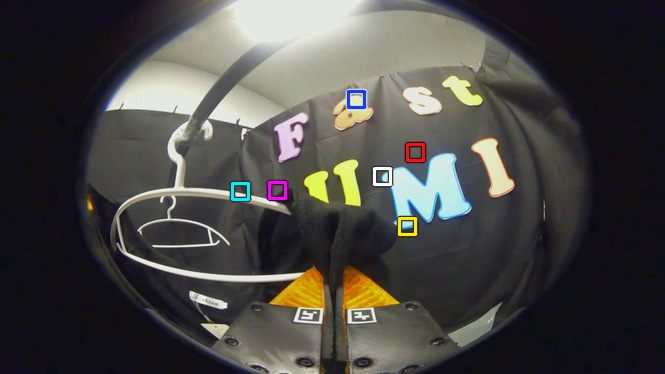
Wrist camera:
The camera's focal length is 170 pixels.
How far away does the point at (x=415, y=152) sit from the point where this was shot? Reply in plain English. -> Looks like 647 millimeters.
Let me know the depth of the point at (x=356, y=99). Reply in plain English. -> I'd say 827 millimeters.
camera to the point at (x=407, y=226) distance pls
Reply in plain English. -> Estimated at 607 millimeters.
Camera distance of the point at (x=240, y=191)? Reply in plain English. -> About 1020 millimeters from the camera.
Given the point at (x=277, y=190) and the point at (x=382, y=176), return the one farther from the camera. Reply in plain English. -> It would be the point at (x=277, y=190).
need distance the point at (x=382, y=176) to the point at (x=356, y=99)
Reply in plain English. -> Estimated: 551 millimeters.
